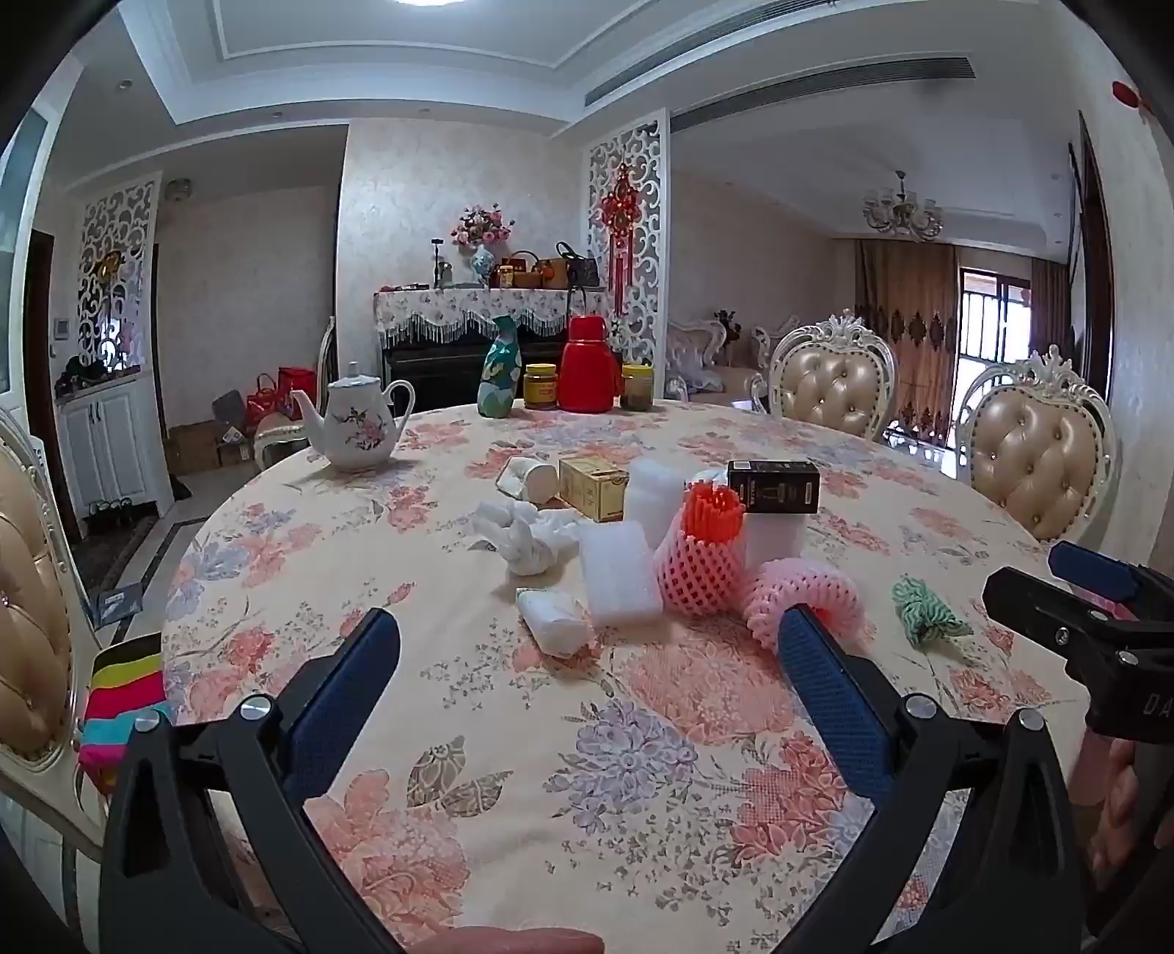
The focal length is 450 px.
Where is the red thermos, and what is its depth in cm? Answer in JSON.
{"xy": [587, 362], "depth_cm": 106.2}
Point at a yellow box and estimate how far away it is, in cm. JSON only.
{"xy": [593, 486], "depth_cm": 50.6}
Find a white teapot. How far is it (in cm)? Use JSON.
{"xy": [358, 425], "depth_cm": 61.7}
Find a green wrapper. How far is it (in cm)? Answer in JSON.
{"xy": [926, 613], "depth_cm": 27.8}
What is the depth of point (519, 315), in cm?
271.6
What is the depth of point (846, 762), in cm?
6.8
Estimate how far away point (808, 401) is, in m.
1.504
